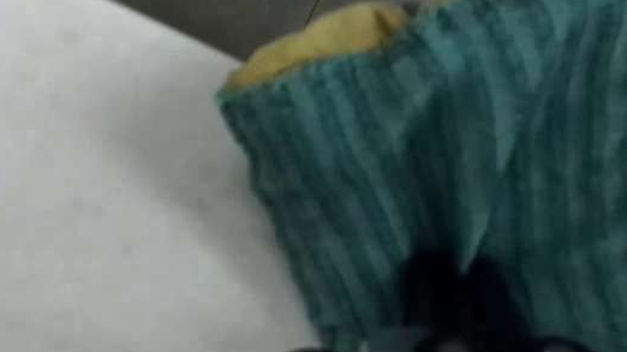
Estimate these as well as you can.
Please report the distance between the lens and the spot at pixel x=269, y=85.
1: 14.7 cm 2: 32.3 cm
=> 1
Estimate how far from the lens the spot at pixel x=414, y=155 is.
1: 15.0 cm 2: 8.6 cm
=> 1
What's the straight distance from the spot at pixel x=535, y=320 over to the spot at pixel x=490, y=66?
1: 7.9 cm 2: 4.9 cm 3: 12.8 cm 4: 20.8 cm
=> 2
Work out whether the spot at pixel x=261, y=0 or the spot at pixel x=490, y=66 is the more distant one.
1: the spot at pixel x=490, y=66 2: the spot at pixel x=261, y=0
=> 2
